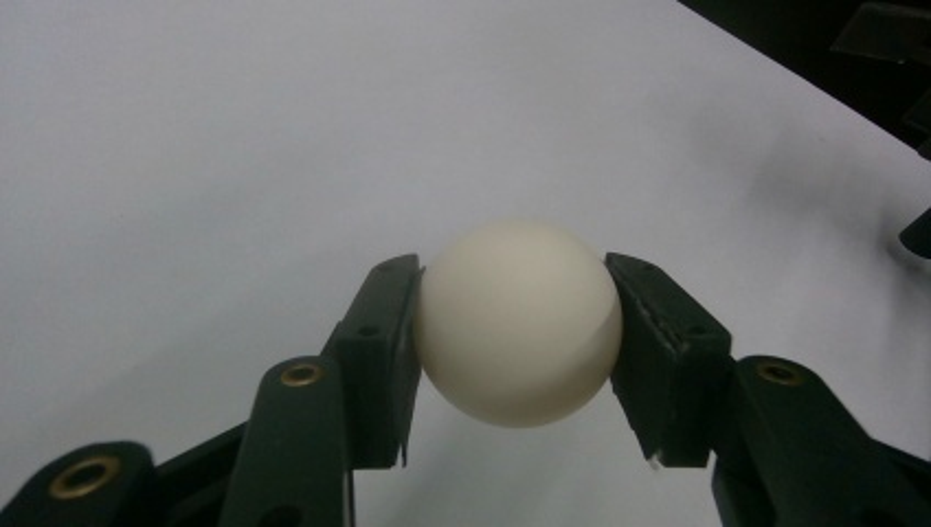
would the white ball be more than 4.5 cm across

No.

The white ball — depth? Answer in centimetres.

7.1 cm.

